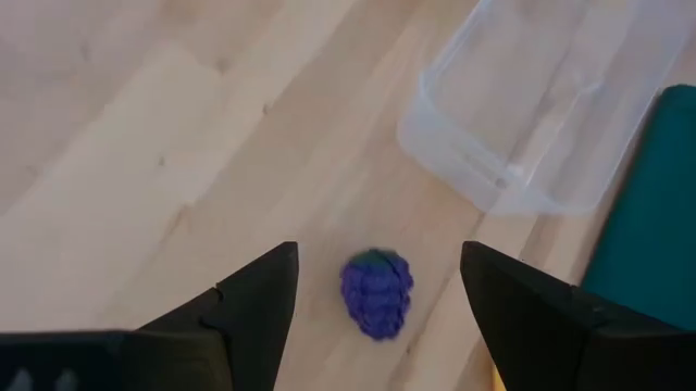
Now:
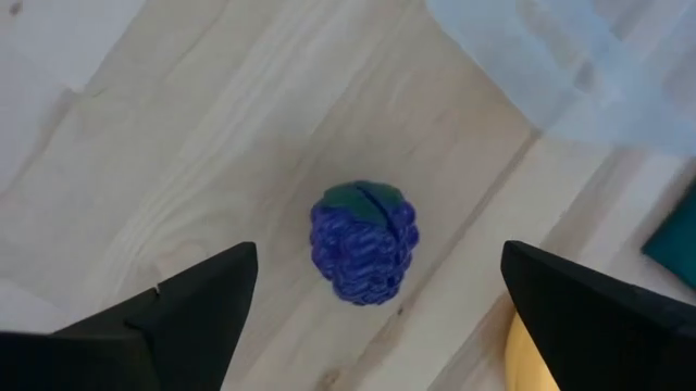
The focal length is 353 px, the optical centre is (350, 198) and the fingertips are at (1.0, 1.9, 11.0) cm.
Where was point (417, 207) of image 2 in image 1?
[410, 262]
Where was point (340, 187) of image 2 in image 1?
[360, 250]
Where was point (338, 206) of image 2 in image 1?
[361, 260]
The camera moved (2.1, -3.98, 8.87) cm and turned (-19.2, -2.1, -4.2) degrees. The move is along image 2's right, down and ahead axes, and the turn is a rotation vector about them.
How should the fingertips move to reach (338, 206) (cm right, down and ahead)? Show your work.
Same point in image 1: (361, 260)
Lens distortion: small
Corrected for the turn = (361, 260) rotated by (19.2, 2.1, 4.2) degrees = (374, 142)
Disparity in y = 142 - 206 = -64 px
Pixels from centre = 142 - 198 = -56 px
Depth = (focal length * move down - pixels from centre * move ahead) / disparity = (353 * (-3.98) - (-56) * 8.87) / (-64) = (-1404.94 - (-496.72)) / (-64) = -908.22 / (-64) = 14.2 cm
Right of the camera = (x - centre x) * depth / focal length = (338 - 350) * 14.2 / 353 = -0.5 cm
Down from the camera = (y - centre y) * depth / focal length = (206 - 198) * 14.2 / 353 = 0.3 cm
From the fingertips = (right, down, depth) - fingertips = (-0.5, 0.3, 14.2) - (1.0, 1.9, 11.0) = (-1.5, -1.6, 3.2) cm
Is that point where the fingertips would close? no
